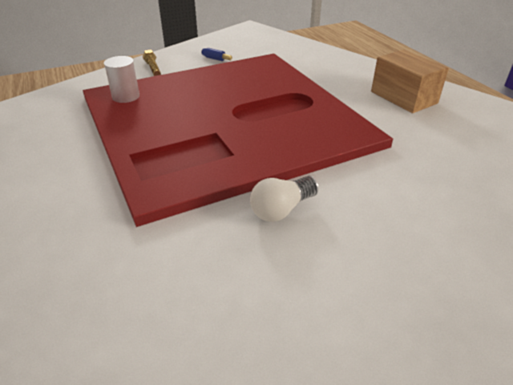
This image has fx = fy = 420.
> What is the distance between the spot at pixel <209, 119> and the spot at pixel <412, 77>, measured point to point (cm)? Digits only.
17.4
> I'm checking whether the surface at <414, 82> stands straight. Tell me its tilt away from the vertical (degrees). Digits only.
0
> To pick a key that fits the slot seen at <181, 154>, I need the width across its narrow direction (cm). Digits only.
3.5
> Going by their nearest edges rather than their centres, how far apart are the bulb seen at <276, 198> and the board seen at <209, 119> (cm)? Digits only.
1.5
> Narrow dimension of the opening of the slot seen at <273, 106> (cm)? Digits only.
3.2
